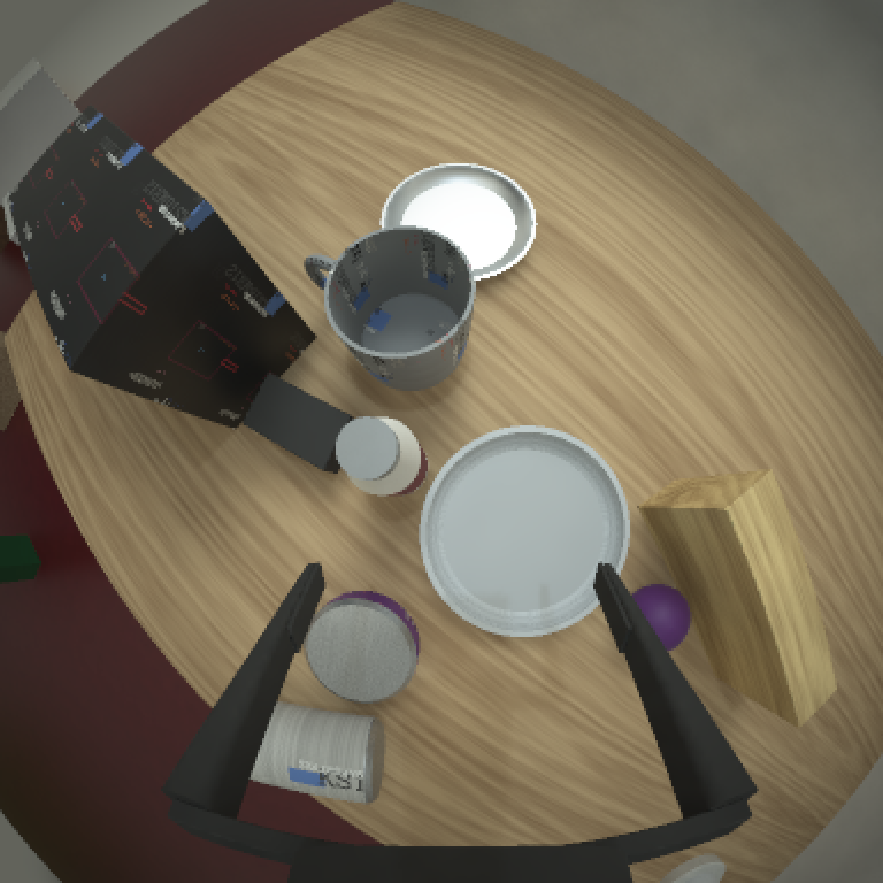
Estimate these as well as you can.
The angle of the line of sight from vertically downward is 8 degrees.
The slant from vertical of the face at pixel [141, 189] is 90 degrees.
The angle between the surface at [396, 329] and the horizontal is 0 degrees.
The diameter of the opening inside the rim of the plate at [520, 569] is 15 cm.
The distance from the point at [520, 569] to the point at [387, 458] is 16 cm.
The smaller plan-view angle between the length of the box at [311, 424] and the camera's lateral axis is 27 degrees.
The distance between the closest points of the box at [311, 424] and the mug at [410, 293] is 3 cm.
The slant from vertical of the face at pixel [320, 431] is 90 degrees.
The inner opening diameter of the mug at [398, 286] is 9 cm.
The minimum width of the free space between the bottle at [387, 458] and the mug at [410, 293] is 3 cm.
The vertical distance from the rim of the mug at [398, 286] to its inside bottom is 9 cm.
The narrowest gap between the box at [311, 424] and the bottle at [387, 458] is 2 cm.
